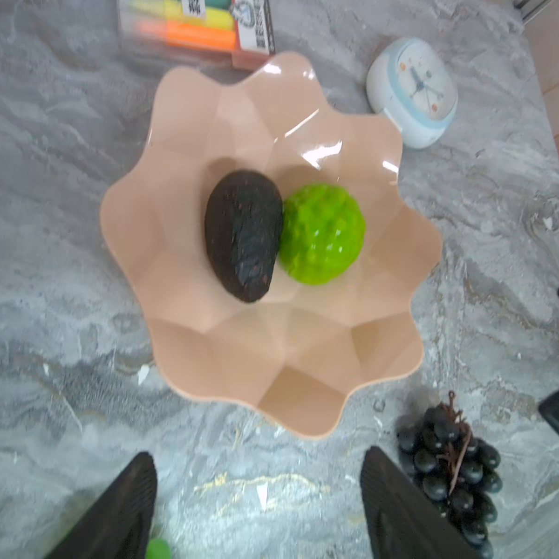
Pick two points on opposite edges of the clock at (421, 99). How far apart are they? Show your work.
Actual size ≈ 10.0 cm
Endpoints: (379, 54), (447, 126)
Apparent size = sqrt((447 - 379)^2 + (126 - 54)^2) = 99 px
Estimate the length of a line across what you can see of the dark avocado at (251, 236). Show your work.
Actual size ≈ 5.4 cm
Endpoints: (204, 229), (279, 241)
Apparent size = sqrt((279 - 204)^2 + (241 - 229)^2) = 76 px
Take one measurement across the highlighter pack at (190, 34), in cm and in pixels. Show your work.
Actual size ≈ 13.1 cm
Endpoints: (122, 34), (272, 34)
Apparent size = 272 - 122 = 150 px
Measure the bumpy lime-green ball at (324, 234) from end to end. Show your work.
Actual size ≈ 5.8 cm
Endpoints: (282, 230), (363, 238)
Apparent size = sqrt((363 - 282)^2 + (238 - 230)^2) = 81 px
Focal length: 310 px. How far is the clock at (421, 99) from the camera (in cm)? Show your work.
Depth = focal length * actual size / apparent size = 310 * 10.0 / 99 = 31.3 cm
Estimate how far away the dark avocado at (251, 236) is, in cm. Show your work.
Depth = focal length * actual size / apparent size = 310 * 5.4 / 76 = 22.0 cm
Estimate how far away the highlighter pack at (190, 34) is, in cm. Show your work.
Depth = focal length * actual size / apparent size = 310 * 13.1 / 150 = 27.1 cm
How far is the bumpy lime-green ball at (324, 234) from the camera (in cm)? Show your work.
Depth = focal length * actual size / apparent size = 310 * 5.8 / 81 = 22.2 cm
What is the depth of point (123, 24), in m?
0.249
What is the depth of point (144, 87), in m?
0.261
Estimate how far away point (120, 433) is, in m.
0.223
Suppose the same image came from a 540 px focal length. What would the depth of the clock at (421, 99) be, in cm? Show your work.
Depth = focal length * actual size / apparent size = 540 * 10.0 / 99 = 54.5 cm
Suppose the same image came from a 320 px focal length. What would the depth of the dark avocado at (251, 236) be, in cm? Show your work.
Depth = focal length * actual size / apparent size = 320 * 5.4 / 76 = 22.7 cm
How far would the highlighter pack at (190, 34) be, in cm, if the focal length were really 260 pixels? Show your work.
Depth = focal length * actual size / apparent size = 260 * 13.1 / 150 = 22.7 cm
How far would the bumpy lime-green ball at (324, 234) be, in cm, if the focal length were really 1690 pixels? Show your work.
Depth = focal length * actual size / apparent size = 1690 * 5.8 / 81 = 121.0 cm
